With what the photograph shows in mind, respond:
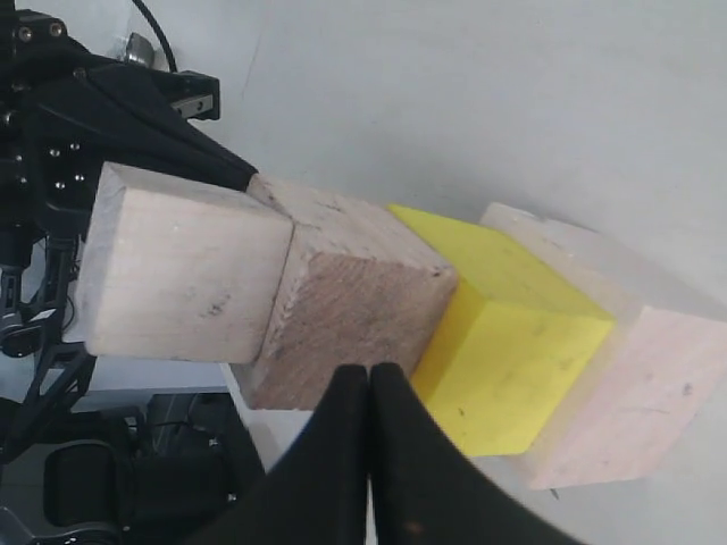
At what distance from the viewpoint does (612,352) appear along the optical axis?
18.7cm

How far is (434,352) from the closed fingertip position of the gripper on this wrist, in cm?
4.8

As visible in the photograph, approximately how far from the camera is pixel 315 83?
0.584 meters

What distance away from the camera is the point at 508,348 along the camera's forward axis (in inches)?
6.65

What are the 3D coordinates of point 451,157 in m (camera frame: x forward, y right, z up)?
(0.384, 0.062, 0.064)

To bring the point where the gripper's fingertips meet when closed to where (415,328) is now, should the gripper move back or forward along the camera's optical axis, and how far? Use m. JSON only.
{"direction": "forward", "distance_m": 0.039}

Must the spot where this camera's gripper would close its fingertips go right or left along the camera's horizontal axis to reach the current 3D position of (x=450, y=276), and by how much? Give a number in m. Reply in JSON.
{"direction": "right", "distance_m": 0.023}

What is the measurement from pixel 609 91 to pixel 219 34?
76.9 centimetres

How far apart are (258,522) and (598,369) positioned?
155 millimetres

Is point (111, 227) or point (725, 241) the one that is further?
point (725, 241)

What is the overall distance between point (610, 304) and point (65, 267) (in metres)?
1.178

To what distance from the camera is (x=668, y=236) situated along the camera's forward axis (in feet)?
0.828

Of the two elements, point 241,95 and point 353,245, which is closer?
point 353,245

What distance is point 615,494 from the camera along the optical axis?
254 mm

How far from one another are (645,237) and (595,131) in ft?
0.212

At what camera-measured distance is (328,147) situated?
1.763ft

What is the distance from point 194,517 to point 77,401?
1.055m

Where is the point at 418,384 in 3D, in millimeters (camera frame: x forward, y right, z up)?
(168, 17, -40)

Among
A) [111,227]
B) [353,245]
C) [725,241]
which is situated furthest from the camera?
[725,241]

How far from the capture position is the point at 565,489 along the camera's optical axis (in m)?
0.275

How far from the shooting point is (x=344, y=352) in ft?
0.496

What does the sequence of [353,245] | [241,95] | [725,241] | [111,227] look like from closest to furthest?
[111,227], [353,245], [725,241], [241,95]

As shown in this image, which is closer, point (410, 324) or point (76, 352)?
point (410, 324)

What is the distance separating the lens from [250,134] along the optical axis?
2.364 ft

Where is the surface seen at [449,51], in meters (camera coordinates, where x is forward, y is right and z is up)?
(0.405, 0.063, 0.143)

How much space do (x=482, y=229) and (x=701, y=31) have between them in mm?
146

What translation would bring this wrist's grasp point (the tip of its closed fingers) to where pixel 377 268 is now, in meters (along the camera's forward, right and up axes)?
(0.023, 0.003, 0.029)
